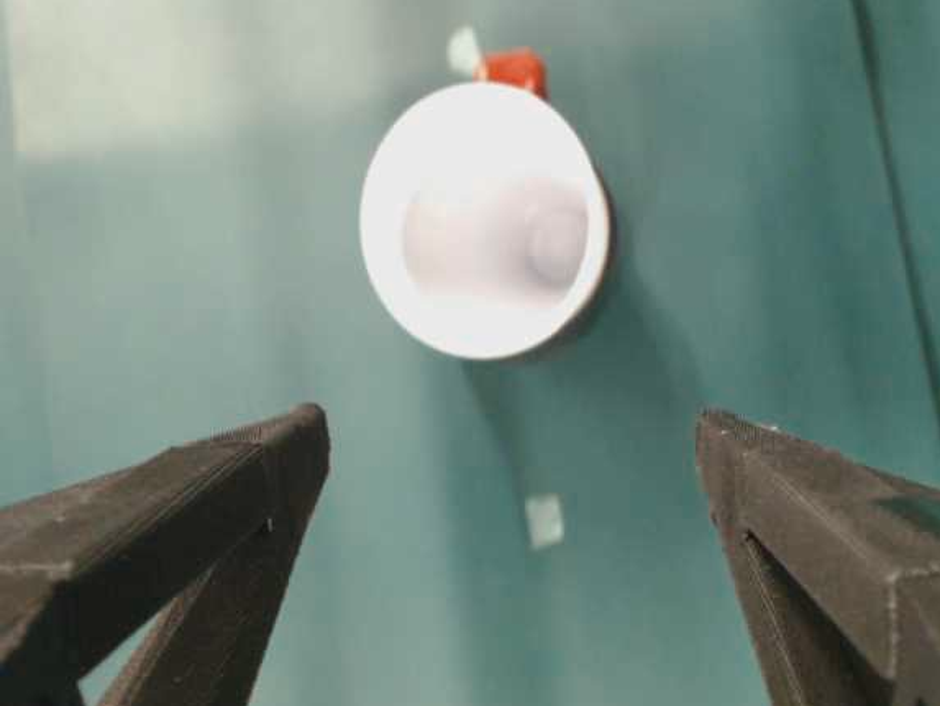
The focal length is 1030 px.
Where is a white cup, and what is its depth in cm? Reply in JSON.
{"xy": [483, 197], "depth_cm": 35.4}
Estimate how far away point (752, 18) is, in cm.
39.8
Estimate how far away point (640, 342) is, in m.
0.390
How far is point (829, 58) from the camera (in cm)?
39.5
